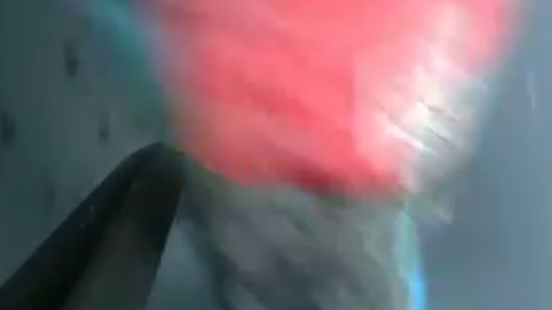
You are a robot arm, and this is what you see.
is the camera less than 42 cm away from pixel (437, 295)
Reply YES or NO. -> YES
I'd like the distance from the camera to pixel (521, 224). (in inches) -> Roughly 9.1 in.
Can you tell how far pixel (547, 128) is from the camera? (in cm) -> Somewhere near 26.3 cm.
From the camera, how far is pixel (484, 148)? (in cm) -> Depth: 25.6 cm.
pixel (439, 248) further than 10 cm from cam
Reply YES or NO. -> YES
